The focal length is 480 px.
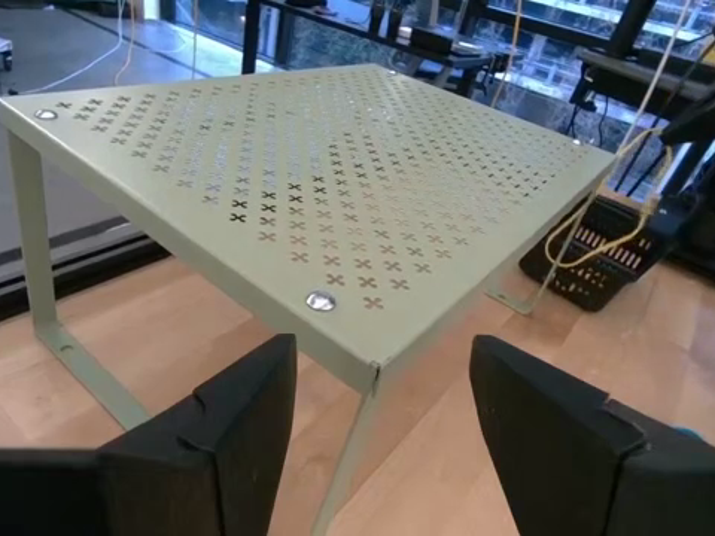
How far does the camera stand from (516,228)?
22.4 centimetres

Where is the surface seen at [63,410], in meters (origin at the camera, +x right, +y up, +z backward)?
(-0.166, -0.080, -0.263)

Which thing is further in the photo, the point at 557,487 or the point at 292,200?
the point at 292,200

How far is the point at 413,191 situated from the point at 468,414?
17.2cm

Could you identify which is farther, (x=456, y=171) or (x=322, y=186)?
(x=456, y=171)

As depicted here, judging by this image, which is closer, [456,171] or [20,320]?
[456,171]

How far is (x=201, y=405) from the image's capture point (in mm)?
69

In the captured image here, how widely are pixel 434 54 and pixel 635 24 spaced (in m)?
0.996

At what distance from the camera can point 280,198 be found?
0.201 m

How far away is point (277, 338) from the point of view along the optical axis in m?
0.102

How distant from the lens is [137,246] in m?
0.374

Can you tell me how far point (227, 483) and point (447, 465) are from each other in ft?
0.846

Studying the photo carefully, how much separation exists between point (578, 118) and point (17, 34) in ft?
12.738

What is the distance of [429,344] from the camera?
0.157 metres

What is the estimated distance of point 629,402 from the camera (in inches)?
14.76

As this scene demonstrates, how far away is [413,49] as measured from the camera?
1909 millimetres

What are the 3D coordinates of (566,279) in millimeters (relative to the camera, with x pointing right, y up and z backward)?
(199, -11, -467)
